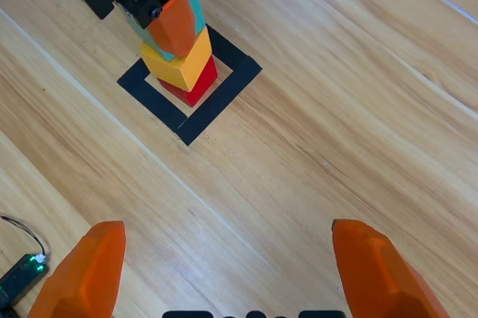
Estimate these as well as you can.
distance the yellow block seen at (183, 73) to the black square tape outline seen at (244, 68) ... 8.8 cm.
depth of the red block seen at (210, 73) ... 32.8 cm.
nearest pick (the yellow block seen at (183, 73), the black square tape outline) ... The yellow block.
